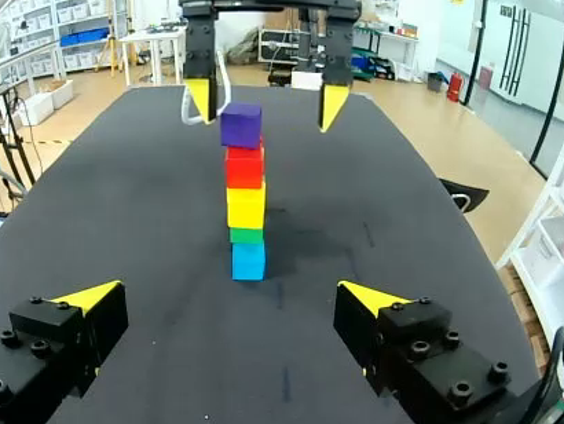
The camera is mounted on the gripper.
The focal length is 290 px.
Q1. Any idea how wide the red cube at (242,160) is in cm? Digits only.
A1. 3.0

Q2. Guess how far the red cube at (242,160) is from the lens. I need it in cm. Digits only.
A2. 23.1

